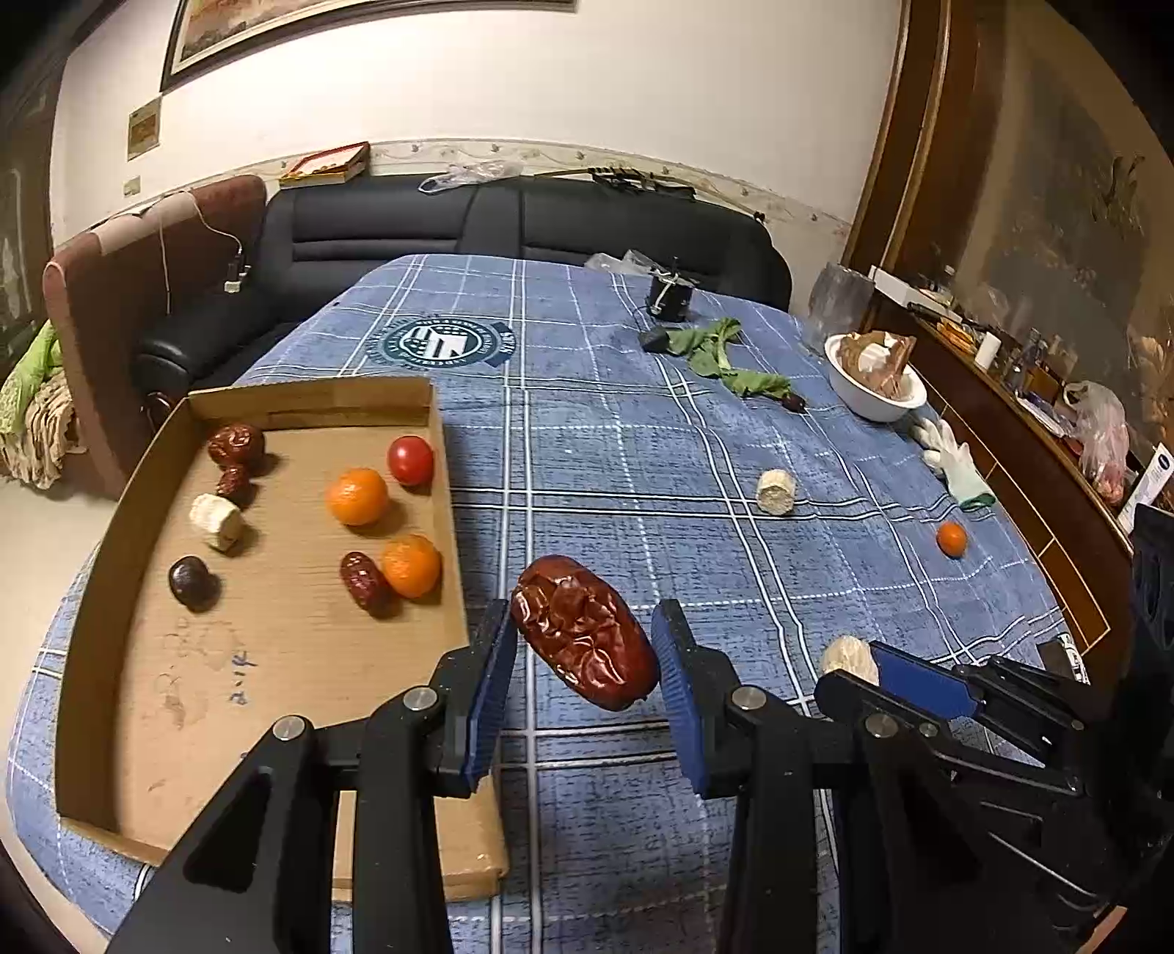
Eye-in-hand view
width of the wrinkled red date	2.4 cm
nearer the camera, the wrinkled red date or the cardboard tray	the wrinkled red date
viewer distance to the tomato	25.5 cm
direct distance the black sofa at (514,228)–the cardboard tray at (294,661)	133.4 cm
